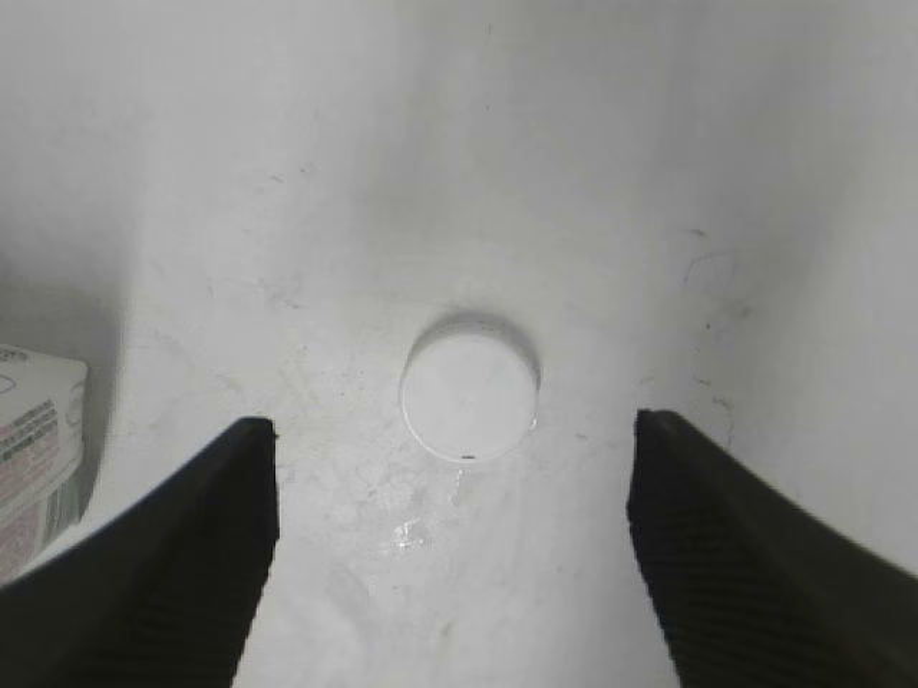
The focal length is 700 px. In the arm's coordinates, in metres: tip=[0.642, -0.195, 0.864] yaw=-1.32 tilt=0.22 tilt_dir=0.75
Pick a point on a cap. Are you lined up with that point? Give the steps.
Cap: at (469, 396)
Where the gripper would land: (480, 343)
Error right in the picture ≈ -0.003 m
Error up in the picture ≈ -0.016 m
Picture right, in the arm's axes = (cos(yaw), sin(yaw)) = (cos(-1.32), sin(-1.32)) = (0.248, -0.969)
Picture up, in the arm's axes = (-sin(yaw), cos(yaw)) = (0.969, 0.248)
Move = error right · picture right + error up · picture up = -0.003 · (0.248, -0.969) + (-0.016) · (0.969, 0.248) = (-0.016, -0.001) m
New position = tip + move = (0.642, -0.195) + (-0.016, -0.001) = (0.626, -0.196) m
Length of the move = √((-0.016)² + (-0.001)²) = 0.016 m
Lined up (within 0.02 m)? 0.016 < 0.02, so yes
